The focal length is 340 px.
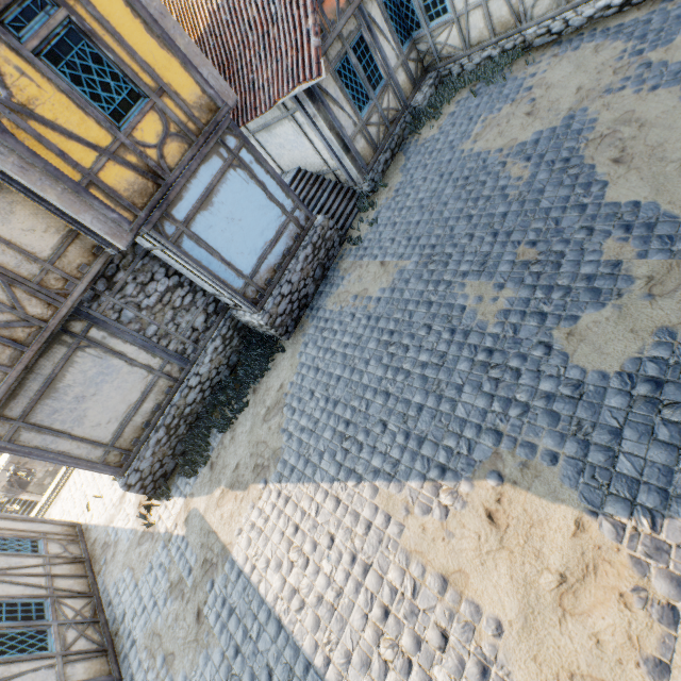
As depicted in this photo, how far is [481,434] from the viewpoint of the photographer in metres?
4.94

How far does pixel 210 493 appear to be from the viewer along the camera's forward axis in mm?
7711

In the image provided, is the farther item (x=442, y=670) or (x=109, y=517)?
(x=109, y=517)

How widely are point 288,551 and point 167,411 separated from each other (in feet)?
16.0

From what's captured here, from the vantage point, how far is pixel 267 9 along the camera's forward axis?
24.2 ft

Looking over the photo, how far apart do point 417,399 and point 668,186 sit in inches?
195

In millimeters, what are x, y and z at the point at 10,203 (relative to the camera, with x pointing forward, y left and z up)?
(5836, 5663, 2343)

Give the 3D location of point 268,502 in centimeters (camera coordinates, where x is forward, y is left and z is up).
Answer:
(660, 139, -315)

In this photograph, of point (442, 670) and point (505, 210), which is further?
point (505, 210)

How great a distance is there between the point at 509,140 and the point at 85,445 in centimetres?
1176

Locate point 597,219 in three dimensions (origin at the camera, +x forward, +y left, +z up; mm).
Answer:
(5523, -4168, 1959)

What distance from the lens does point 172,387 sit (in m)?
8.80

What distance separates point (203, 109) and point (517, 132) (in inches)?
267

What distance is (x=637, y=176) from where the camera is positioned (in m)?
5.49

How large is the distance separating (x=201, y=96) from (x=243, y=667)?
33.3 ft

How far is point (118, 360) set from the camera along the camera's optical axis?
7852mm

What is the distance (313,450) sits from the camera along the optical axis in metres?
6.59

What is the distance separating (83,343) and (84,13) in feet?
19.0

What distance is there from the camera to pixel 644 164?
552cm

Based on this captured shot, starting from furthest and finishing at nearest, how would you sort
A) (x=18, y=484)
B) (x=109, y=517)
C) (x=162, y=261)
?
1. (x=18, y=484)
2. (x=109, y=517)
3. (x=162, y=261)

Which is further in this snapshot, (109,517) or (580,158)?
(109,517)

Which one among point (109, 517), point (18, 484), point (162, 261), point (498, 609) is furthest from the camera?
point (18, 484)

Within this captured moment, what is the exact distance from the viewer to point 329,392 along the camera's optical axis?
7102mm
